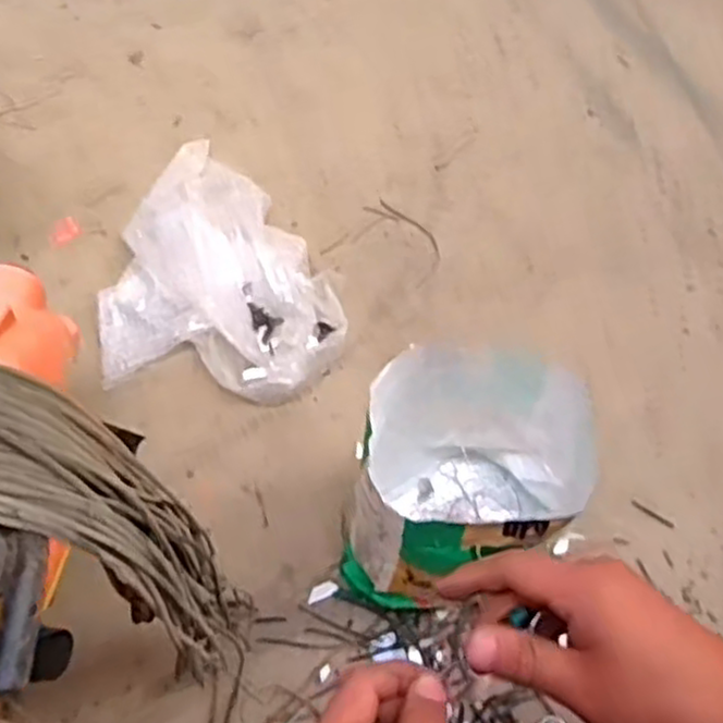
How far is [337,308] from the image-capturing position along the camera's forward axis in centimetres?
116.2

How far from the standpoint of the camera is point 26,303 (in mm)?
760

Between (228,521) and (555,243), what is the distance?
0.64 meters

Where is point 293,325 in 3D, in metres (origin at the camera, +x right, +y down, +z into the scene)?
(-0.097, -0.053, 1.136)

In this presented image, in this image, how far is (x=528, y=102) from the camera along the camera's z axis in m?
1.42

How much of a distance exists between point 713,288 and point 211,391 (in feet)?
2.50

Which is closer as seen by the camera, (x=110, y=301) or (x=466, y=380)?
(x=466, y=380)

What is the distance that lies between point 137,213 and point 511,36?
82.9 cm

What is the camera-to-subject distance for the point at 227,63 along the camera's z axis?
151.6cm

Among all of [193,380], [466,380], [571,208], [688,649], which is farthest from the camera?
[571,208]

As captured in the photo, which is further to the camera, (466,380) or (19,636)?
(466,380)

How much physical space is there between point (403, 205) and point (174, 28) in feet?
2.18

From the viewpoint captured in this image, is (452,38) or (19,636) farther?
(452,38)

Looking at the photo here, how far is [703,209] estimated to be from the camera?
127.1cm

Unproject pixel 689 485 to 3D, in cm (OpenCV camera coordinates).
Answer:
(41.9, 15.7, 100.0)

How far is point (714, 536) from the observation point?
959 mm

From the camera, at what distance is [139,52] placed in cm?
152.0

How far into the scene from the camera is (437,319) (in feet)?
3.79

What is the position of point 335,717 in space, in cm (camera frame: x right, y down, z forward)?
(-1.2, 16.3, 36.9)

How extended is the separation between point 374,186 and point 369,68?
1.008 feet

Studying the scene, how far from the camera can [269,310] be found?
3.760ft

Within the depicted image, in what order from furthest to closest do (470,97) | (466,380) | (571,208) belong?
(470,97), (571,208), (466,380)

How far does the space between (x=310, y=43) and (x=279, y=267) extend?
2.035 feet
